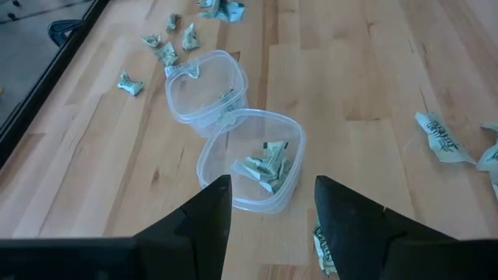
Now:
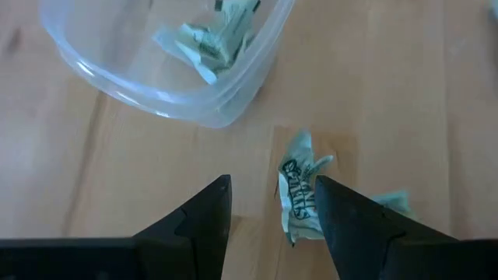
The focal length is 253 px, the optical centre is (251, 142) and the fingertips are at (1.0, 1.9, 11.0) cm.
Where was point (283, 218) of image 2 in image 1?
[320, 262]
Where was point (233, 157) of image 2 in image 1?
[285, 229]
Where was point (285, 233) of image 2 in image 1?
[322, 270]
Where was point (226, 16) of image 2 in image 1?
[271, 152]
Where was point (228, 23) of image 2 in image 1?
[273, 156]
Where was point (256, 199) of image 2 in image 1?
[303, 253]
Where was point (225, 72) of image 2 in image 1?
[274, 182]
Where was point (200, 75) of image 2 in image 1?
[261, 185]
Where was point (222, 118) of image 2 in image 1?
[277, 209]
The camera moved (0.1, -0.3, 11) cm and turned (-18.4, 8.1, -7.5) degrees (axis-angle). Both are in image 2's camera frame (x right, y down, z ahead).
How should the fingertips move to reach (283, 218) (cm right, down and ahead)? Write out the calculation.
Match in image 1: (320, 262)
Lens distortion: too large to triangulate
Depth ≈ 11.7 cm
Right of the camera = (x − centre x) × depth / focal length = (283 − 251) × 11.7 / 253 = 1.5 cm
Down from the camera = (y − centre y) × depth / focal length = (218 − 142) × 11.7 / 253 = 3.5 cm
From the fingertips = (right, down, depth) − fingertips = (1.5, 3.5, 11.7) − (1.0, 1.9, 11.0) = (0.5, 1.6, 0.7) cm
Is that point where the fingertips would close? maybe
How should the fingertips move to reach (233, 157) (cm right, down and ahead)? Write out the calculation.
Match in image 1: (285, 229)
Lens distortion: small, but there's too little parallax to triangulate reliably
Depth ≈ 13.0 cm
Right of the camera = (x − centre x) × depth / focal length = (233 − 251) × 13.0 / 253 = -0.9 cm
Down from the camera = (y − centre y) × depth / focal length = (157 − 142) × 13.0 / 253 = 0.8 cm
From the fingertips = (right, down, depth) − fingertips = (-0.9, 0.8, 13.0) − (1.0, 1.9, 11.0) = (-1.9, -1.1, 2.0) cm
Is that point where the fingertips would close? no
